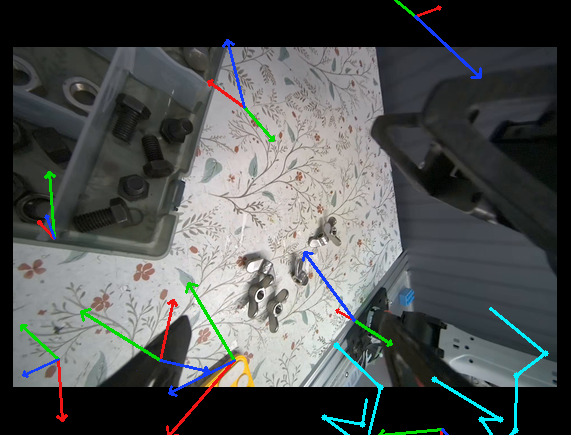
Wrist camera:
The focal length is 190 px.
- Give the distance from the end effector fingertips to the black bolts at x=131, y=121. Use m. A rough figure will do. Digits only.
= 0.20
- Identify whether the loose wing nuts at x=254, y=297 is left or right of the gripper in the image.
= left
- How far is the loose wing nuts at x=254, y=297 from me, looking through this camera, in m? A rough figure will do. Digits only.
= 0.25
